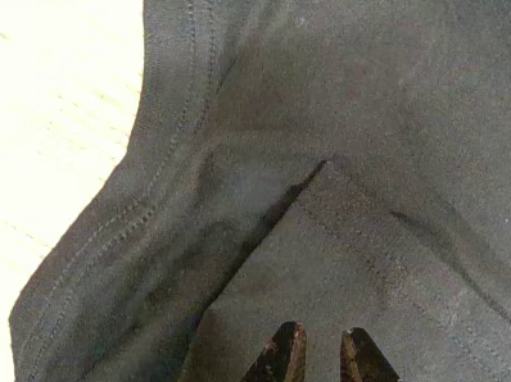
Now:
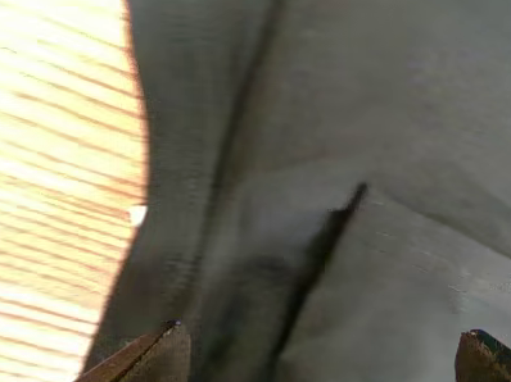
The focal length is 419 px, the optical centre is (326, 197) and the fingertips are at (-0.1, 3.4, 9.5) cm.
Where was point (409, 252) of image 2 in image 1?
[351, 233]
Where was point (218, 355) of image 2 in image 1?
[155, 293]
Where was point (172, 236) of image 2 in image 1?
[142, 180]
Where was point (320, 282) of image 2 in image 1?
[262, 244]
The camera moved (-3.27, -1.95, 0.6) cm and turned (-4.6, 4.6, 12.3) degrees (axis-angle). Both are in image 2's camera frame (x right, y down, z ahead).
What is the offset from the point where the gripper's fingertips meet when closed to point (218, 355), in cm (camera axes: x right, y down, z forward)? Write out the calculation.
Same point in image 1: (155, 293)
Lens distortion: small
With the camera's turn undone = (155, 293) rotated by (4.6, -4.6, -12.3) degrees = (140, 299)
Disparity in x = 140 - 218 = -78 px
Pixels from centre = 140 - 326 = -186 px
Depth = (focal length * move right - pixels from centre * move ahead) / disparity = (419 * (-3.27) - (-186) * 0.6) / (-78) = (-1370.13 - (-111.6)) / (-78) = -1258.53 / (-78) = 16.1 cm
Right of the camera = (x - centre x) * depth / focal length = (218 - 326) * 16.1 / 419 = -4.1 cm
Down from the camera = (y - centre y) * depth / focal length = (355 - 197) * 16.1 / 419 = 6.1 cm
From the fingertips = (right, down, depth) - fingertips = (-4.1, 6.1, 16.1) - (-0.1, 3.4, 9.5) = (-4.0, 2.7, 6.6) cm
Would the fingertips close on that exact spot? no
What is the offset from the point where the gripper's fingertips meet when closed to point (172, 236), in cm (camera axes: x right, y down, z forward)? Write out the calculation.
Same point in image 1: (142, 180)
Lens distortion: small
With the camera's turn undone = (142, 180) rotated by (4.6, -4.6, -12.3) degrees = (97, 190)
Disparity in x = 97 - 172 = -75 px
Pixels from centre = 97 - 326 = -229 px
Depth = (focal length * move right - pixels from centre * move ahead) / disparity = (419 * (-3.27) - (-229) * 0.6) / (-75) = (-1370.13 - (-137.4)) / (-75) = -1232.73 / (-75) = 16.4 cm
Right of the camera = (x - centre x) * depth / focal length = (172 - 326) * 16.4 / 419 = -6.0 cm
Down from the camera = (y - centre y) * depth / focal length = (236 - 197) * 16.4 / 419 = 1.5 cm
From the fingertips = (right, down, depth) - fingertips = (-6.0, 1.5, 16.4) - (-0.1, 3.4, 9.5) = (-5.9, -1.9, 6.9) cm
Would the fingertips close on that exact spot? no
